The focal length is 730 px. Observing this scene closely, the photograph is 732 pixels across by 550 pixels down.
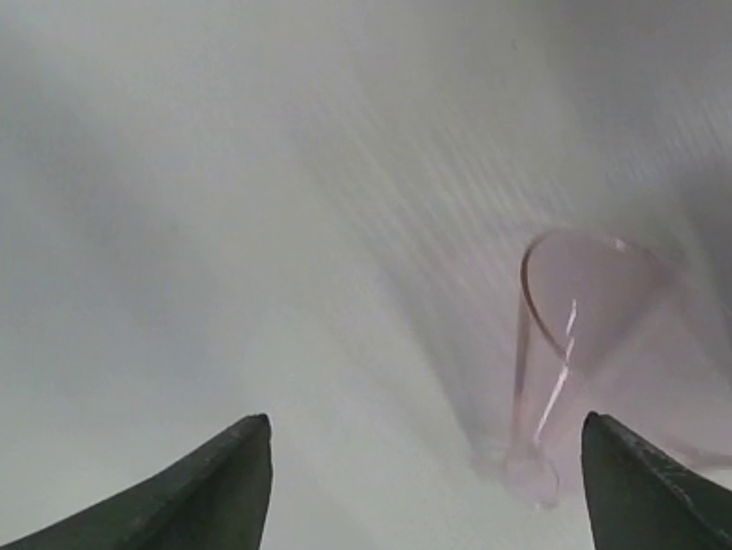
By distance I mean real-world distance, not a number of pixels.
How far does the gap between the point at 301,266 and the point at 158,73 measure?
0.087 m

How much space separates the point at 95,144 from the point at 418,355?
150 millimetres

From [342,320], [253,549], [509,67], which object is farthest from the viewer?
[342,320]

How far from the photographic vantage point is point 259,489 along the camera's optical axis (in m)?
0.138

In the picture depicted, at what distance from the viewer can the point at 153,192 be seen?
0.288 meters

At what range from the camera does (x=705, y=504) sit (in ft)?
0.292

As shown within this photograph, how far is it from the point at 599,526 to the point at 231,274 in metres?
0.199

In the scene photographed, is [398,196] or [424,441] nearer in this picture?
[398,196]

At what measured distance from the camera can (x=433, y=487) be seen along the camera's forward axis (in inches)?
12.85

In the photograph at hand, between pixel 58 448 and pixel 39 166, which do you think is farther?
pixel 58 448

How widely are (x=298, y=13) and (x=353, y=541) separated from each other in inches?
8.92

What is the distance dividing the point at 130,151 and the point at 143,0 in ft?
0.173

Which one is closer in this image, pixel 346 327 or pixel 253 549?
pixel 253 549

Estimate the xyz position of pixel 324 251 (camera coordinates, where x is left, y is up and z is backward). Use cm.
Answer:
(1.6, 0.9, -29.6)

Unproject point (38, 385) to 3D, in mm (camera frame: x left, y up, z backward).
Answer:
(133, -46, -306)

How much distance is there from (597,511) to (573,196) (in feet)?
0.607

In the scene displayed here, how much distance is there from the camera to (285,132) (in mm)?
284

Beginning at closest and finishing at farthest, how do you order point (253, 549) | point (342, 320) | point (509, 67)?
point (253, 549) < point (509, 67) < point (342, 320)

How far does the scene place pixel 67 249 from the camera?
29.2 cm

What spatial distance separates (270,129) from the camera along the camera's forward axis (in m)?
0.284

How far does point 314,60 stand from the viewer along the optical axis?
0.278 metres

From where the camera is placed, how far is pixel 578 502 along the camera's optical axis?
1.090 ft

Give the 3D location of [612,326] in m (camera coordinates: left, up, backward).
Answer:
(-0.108, -0.022, -0.309)
